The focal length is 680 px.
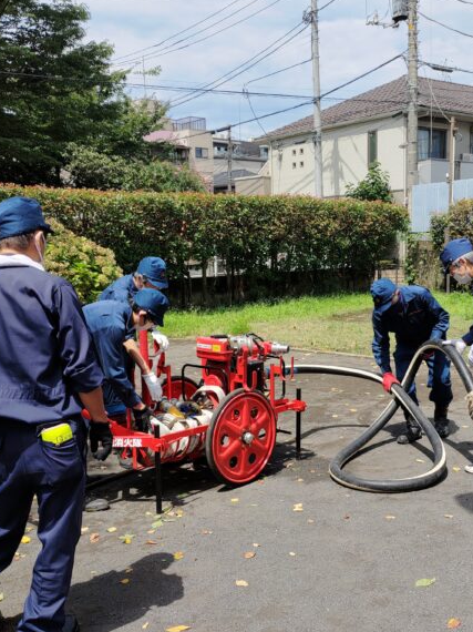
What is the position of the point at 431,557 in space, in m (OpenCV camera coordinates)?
(1.19, 1.47, 4.03)

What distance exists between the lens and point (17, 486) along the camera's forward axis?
3.06 m

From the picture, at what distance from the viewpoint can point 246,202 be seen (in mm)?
18549

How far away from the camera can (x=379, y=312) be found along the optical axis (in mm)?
6503

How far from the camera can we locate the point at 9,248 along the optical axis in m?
3.21

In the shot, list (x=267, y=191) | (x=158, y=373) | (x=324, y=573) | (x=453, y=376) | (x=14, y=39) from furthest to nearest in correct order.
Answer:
(x=267, y=191) > (x=14, y=39) > (x=453, y=376) > (x=158, y=373) > (x=324, y=573)

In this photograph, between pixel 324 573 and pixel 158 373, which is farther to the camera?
pixel 158 373

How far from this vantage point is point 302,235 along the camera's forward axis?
785 inches

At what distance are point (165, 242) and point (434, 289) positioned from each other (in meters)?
8.42

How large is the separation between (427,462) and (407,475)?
0.39m

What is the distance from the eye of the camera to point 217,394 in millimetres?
5624

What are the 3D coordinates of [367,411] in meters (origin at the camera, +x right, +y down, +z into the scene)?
(1.51, 1.11, 7.76)

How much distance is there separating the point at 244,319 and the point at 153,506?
1080cm

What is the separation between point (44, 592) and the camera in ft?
10.2

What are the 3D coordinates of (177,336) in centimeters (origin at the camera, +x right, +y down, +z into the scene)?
(-121, 43, 1413)

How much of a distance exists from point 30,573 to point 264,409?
2.19 metres

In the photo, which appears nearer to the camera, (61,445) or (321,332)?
(61,445)

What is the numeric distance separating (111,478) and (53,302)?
2702mm

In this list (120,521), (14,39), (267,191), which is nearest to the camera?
(120,521)

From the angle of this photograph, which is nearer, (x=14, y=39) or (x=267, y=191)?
(x=14, y=39)

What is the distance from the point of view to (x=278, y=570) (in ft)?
13.0

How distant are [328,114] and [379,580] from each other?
34.1m

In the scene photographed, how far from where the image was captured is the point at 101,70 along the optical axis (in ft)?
84.9
